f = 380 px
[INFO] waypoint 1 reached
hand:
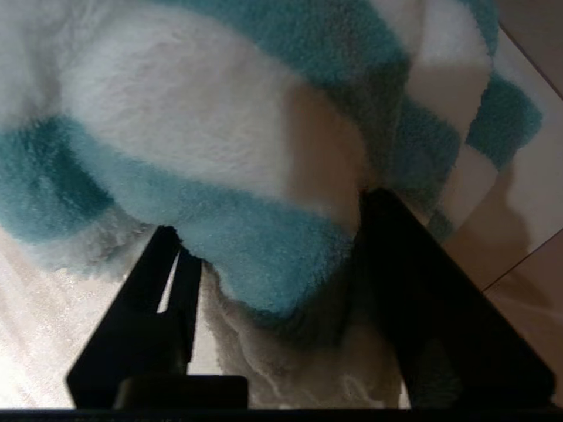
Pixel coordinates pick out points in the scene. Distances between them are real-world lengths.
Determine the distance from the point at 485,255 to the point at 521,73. 86 millimetres
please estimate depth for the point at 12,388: 180 millimetres
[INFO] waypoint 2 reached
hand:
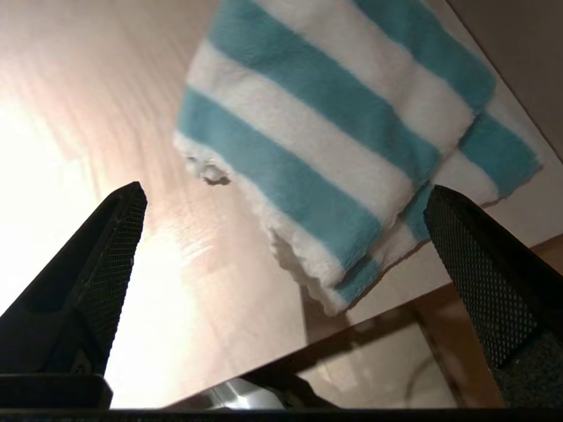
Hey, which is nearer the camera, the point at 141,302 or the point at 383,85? The point at 383,85
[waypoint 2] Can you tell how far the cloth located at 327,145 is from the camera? 213 millimetres
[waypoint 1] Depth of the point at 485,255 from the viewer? 182 millimetres
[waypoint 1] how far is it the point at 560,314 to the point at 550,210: 49 millimetres
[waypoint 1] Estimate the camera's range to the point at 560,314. 181 millimetres
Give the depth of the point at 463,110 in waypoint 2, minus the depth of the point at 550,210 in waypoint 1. 36 millimetres
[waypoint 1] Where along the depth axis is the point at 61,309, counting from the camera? 180 millimetres
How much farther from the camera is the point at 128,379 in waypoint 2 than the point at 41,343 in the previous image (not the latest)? 73 millimetres
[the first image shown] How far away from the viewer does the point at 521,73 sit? 179 millimetres
